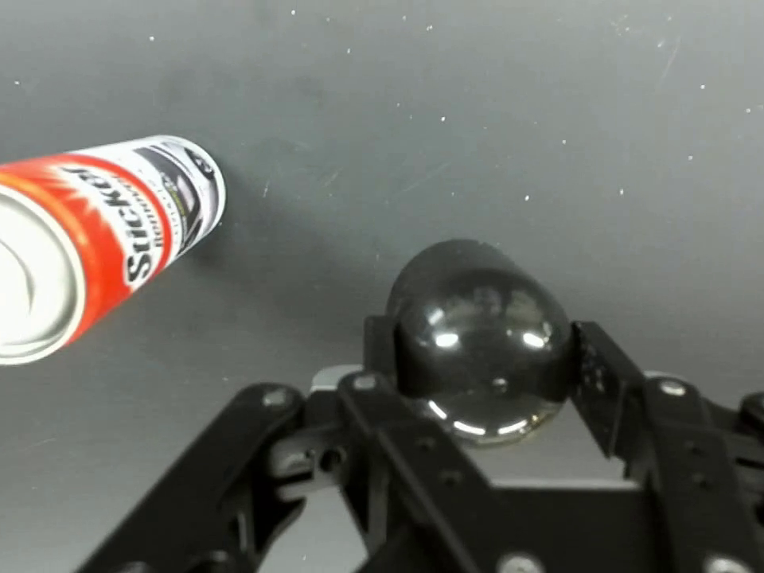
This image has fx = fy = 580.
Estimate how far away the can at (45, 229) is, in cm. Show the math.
Actual size ≈ 5.5 cm
Edge pixels: (33, 159), (67, 345)
Apparent size = sqrt((67 - 33)^2 + (345 - 159)^2) = 189 px
Distance from the camera = focal length * actual size / apparent size = 580 * 5.5 / 189 = 16.9 cm
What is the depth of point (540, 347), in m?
0.15
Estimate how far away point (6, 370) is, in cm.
32.3
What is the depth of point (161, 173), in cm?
22.0
